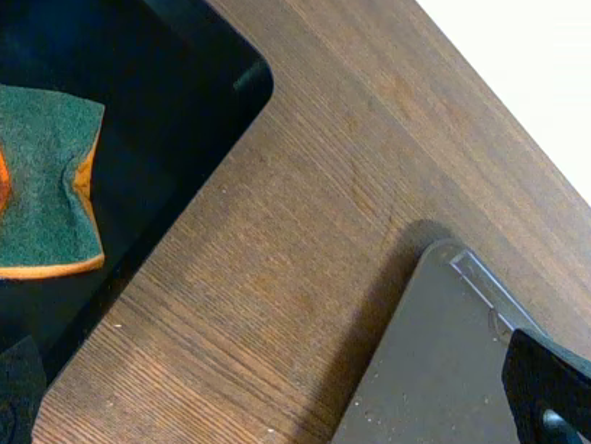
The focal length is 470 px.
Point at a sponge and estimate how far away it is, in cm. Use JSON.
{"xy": [45, 241], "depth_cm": 23.3}
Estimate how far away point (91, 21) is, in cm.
29.8
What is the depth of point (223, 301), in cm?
29.6
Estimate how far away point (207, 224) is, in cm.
30.5
